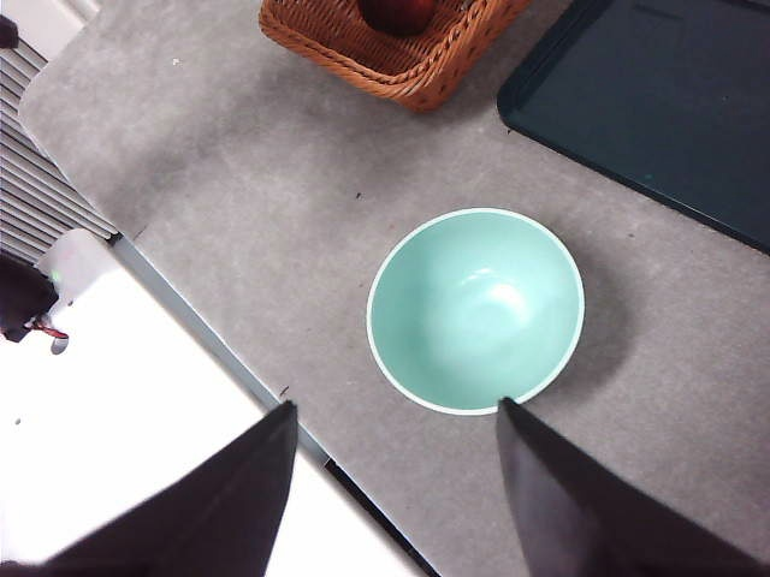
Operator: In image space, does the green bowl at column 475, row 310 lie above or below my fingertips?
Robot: Above.
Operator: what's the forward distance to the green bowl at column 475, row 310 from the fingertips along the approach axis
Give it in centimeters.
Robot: About 21.9 cm.
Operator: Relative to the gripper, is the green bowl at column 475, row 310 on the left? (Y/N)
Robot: N.
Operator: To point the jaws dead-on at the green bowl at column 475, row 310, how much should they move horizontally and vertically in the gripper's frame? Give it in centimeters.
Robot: Right: 5.2 cm and down: 7.0 cm.
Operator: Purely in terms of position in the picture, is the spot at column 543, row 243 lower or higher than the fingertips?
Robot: Higher.
